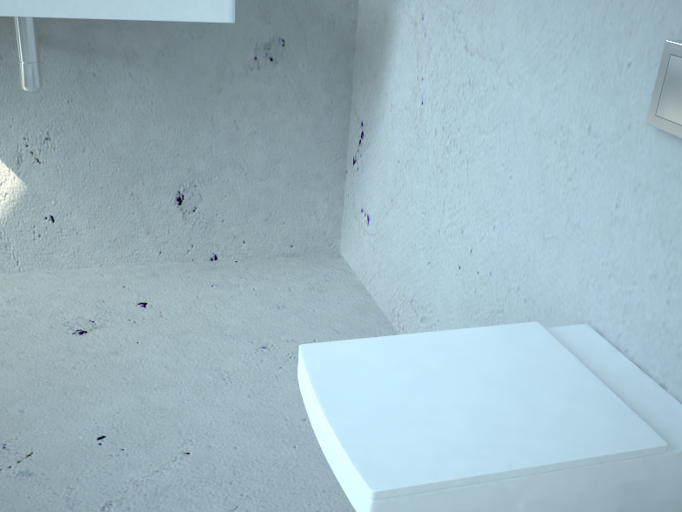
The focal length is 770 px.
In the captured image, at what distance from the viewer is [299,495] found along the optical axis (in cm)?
131

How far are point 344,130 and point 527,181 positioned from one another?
3.04ft

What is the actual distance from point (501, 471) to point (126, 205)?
1.47 meters

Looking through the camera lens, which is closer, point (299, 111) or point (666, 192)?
point (666, 192)

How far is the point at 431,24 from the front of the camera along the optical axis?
5.16ft

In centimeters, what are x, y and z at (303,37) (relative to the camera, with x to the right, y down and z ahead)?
(-10, -55, 197)

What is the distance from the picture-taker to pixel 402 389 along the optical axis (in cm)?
91

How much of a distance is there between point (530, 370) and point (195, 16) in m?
0.95

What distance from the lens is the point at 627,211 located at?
1023 millimetres

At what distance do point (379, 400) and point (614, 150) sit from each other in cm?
47

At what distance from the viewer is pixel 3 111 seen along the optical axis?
1831mm

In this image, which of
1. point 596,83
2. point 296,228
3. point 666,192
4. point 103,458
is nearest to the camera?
point 666,192

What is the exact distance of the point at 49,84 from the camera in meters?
1.84

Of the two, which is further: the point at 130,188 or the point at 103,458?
the point at 130,188

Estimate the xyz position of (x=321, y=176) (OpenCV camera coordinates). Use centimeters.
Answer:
(-5, -22, 214)

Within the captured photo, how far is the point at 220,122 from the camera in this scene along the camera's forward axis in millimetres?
1996

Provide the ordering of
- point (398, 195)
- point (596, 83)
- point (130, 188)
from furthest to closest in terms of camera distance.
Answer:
point (130, 188)
point (398, 195)
point (596, 83)

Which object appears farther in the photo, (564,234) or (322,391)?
(564,234)

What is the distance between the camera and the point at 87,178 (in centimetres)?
195

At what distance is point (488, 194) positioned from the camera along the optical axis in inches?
54.4

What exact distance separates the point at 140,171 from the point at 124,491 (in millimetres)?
941

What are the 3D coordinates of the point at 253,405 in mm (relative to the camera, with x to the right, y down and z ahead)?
(-175, 299, 1534)

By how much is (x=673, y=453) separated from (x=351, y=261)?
1.37 metres
